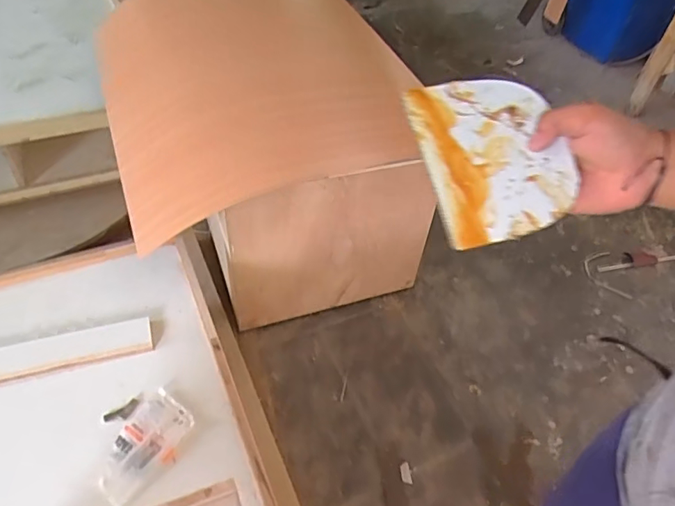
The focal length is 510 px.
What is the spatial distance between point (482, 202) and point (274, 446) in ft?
3.513

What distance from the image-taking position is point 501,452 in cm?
131.3

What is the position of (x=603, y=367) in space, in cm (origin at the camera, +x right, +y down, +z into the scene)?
(81.8, 35.1, 152.8)

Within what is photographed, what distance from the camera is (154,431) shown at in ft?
3.016

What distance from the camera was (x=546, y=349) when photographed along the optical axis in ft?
5.516

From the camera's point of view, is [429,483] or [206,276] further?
[206,276]

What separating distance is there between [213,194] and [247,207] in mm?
130

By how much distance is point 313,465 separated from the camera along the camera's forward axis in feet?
4.143

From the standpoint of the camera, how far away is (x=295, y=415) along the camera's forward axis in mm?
1361

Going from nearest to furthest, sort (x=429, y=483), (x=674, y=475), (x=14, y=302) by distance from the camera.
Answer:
1. (x=674, y=475)
2. (x=14, y=302)
3. (x=429, y=483)

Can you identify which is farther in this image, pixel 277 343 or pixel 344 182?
pixel 277 343

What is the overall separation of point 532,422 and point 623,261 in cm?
74.8

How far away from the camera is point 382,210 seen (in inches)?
50.98

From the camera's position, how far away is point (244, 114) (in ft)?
3.987

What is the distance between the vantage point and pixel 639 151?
14.91 inches

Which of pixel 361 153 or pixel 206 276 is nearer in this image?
pixel 361 153

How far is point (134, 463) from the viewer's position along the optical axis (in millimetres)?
892

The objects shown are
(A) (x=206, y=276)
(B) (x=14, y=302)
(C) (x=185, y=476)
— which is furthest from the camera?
(A) (x=206, y=276)

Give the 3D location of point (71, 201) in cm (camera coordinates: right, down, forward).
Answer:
(-90.3, -17.6, 177.3)

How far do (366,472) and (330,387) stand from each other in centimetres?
25.7

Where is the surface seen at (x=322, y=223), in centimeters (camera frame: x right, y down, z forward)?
(-3.7, -7.3, 125.3)

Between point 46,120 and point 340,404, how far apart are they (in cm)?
119.6

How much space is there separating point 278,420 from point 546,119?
1.144 metres
